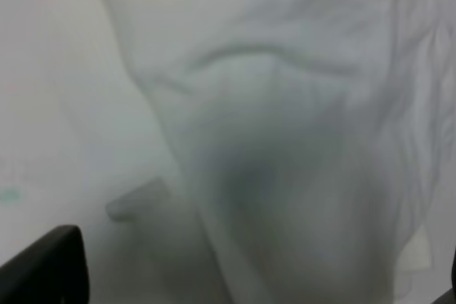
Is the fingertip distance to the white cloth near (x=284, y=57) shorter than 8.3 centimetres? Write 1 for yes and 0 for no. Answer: 0
